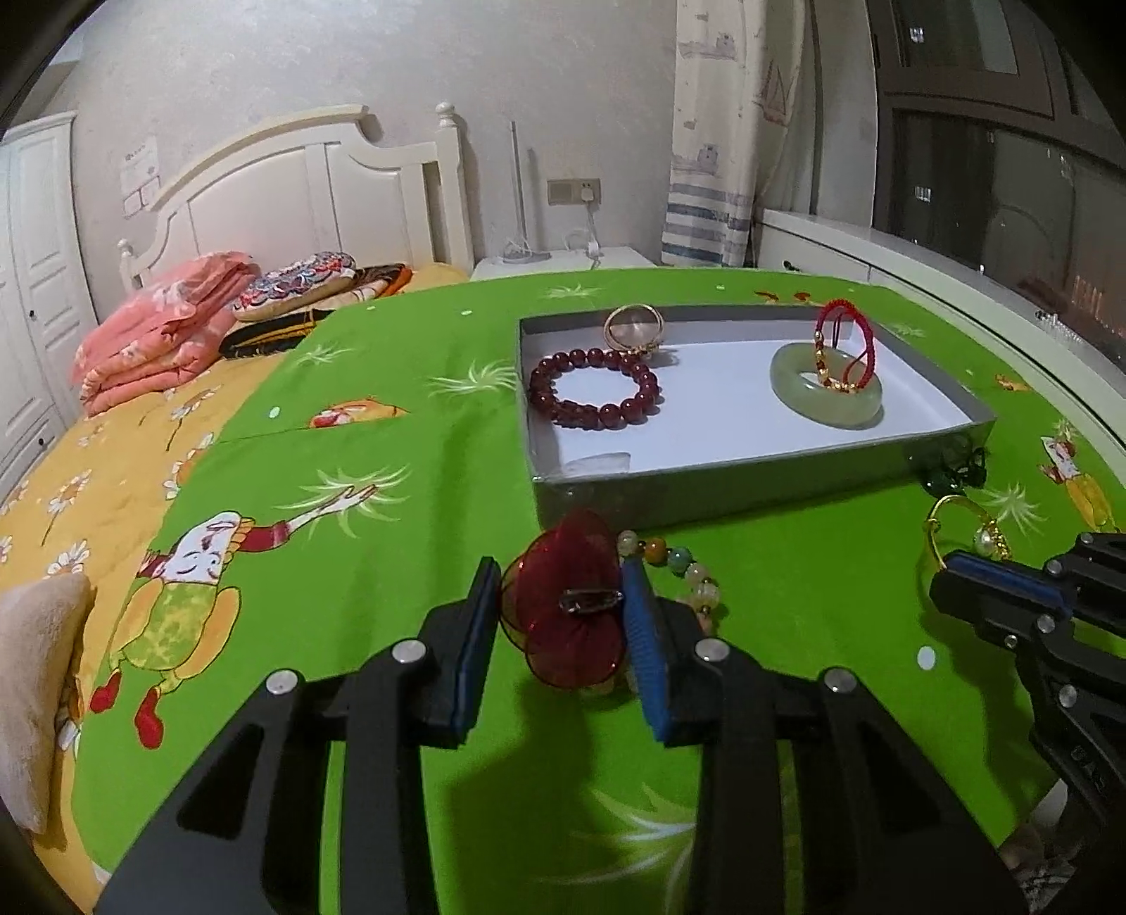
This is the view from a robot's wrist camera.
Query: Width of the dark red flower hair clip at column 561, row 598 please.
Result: Approximately 3.1 centimetres.
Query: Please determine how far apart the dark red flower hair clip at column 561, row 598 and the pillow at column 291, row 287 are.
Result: Approximately 113.2 centimetres.
